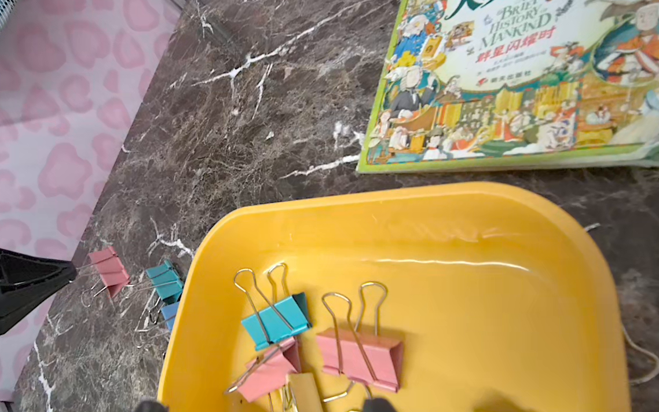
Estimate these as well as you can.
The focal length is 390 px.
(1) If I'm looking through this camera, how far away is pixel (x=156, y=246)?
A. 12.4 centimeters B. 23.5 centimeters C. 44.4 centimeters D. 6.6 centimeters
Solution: C
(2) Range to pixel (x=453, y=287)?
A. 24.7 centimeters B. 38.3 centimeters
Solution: A
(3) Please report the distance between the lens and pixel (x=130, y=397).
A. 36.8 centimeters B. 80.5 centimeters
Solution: A
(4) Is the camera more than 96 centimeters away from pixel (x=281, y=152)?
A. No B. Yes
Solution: A
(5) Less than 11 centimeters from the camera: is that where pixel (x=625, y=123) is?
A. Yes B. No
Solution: B
